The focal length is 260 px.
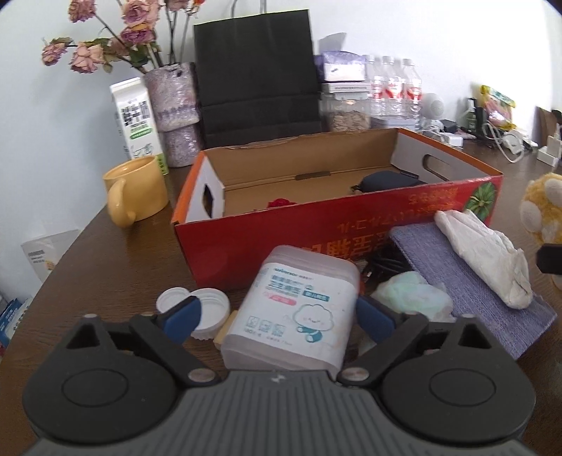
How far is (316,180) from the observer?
394 millimetres

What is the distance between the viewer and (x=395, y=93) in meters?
0.56

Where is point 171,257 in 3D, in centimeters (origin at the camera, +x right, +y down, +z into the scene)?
(-11.5, 2.5, 26.4)

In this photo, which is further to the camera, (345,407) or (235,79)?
(235,79)

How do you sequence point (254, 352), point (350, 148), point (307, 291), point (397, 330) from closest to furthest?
point (397, 330), point (254, 352), point (307, 291), point (350, 148)

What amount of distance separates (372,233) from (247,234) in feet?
0.32

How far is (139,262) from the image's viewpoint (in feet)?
0.86

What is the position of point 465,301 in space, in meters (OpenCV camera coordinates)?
(0.121, 0.044, 0.136)

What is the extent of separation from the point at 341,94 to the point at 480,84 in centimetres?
59.6

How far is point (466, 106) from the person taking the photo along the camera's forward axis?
62.5 cm

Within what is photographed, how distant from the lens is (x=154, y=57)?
0.42m

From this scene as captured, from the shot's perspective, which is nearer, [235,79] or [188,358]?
[188,358]

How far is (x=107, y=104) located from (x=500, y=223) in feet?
2.87

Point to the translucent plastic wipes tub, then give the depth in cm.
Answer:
(293, 309), 13.4 cm

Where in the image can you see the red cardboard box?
(253, 242)

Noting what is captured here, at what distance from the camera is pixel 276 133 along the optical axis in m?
0.54

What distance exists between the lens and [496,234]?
17.5cm

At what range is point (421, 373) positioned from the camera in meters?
0.05

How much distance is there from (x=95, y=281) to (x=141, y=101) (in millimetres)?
382
